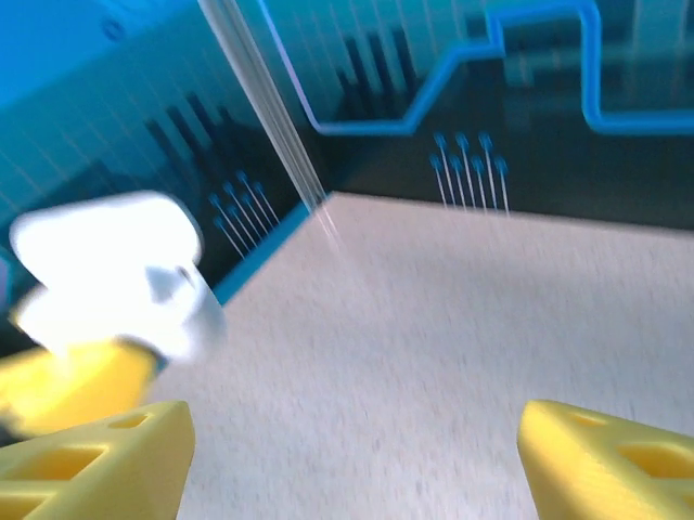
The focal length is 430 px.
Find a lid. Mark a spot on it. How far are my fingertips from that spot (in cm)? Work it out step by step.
Where the fingertips would meet: at (354, 421), depth ≈ 9.3 cm
Lid: at (82, 243), depth ≈ 13.2 cm
Ahead = object depth - fingertip depth = 13.2 - 9.3 = 3.9 cm
Right of the fingertips ≈ -8.5 cm
Down from the fingertips ≈ -4.1 cm
Total distance = √(ahead² + right² + down²) = √(3.9² + (-8.5)² + (-4.1)²) = 10.2 cm
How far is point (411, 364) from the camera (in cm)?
52.8
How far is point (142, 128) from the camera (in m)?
0.669
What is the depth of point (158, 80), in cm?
67.3
